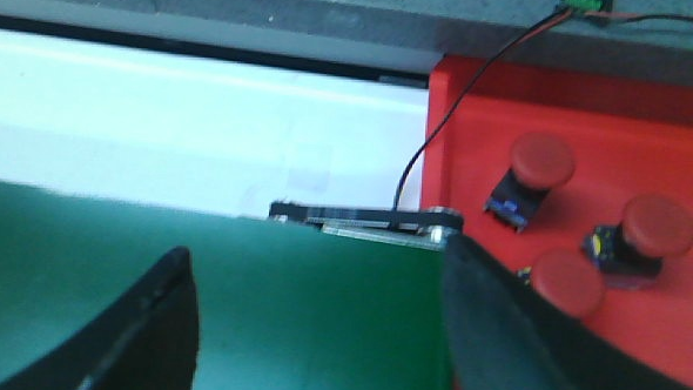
- end effector tip to the red tray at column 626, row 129 distance: 16 in.
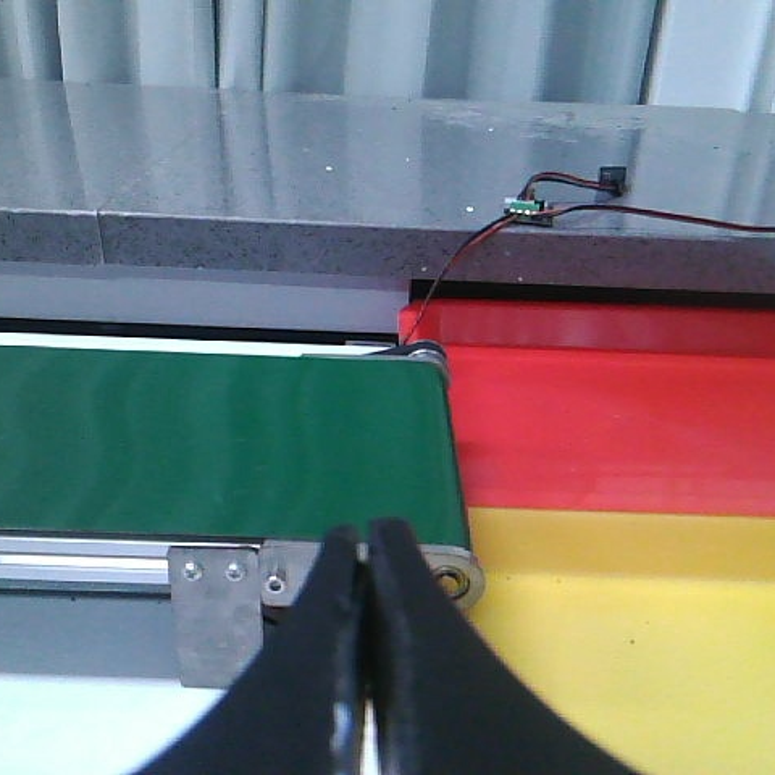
- end effector tip to the yellow tray at column 707, row 645 distance: 11 in.
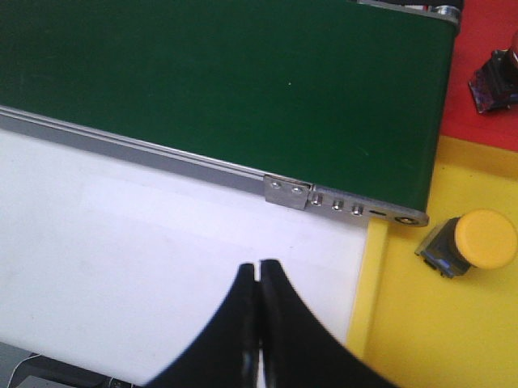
- end effector tip to the yellow button distance: 8 in.
